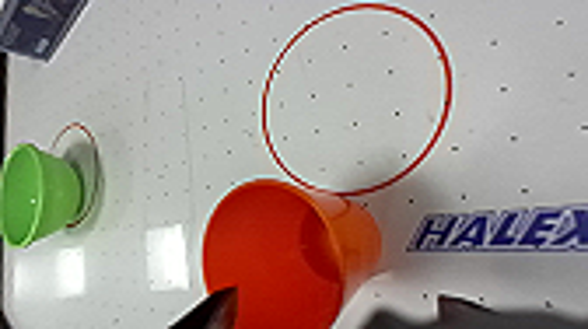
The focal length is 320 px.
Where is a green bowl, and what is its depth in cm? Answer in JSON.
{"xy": [43, 194], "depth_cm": 30.5}
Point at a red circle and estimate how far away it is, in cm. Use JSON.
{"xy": [376, 190], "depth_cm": 18.8}
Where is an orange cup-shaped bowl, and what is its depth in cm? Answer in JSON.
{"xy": [292, 239], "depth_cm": 19.1}
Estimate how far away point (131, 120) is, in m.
0.327
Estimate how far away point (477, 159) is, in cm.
16.1
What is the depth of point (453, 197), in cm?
16.6
